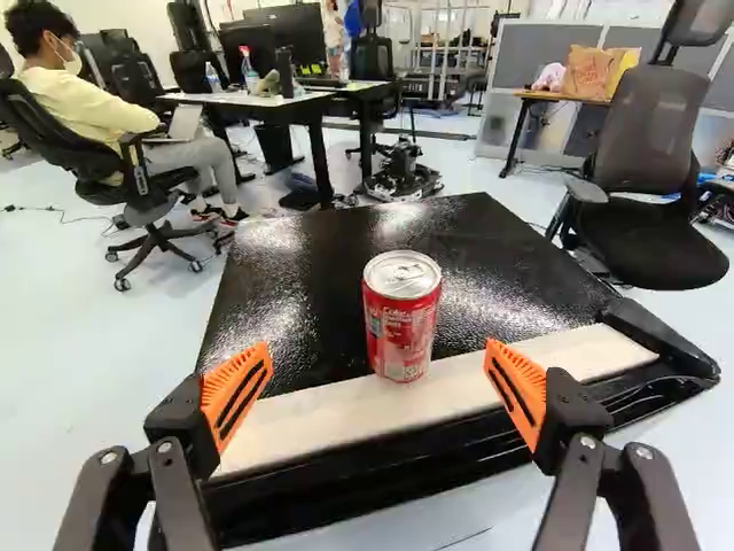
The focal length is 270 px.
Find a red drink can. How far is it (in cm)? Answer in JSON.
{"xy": [400, 317], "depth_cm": 18.3}
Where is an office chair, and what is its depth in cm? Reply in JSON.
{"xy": [648, 172], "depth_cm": 108.8}
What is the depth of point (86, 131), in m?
1.05
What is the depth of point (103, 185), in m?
1.34
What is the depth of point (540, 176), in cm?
279.8
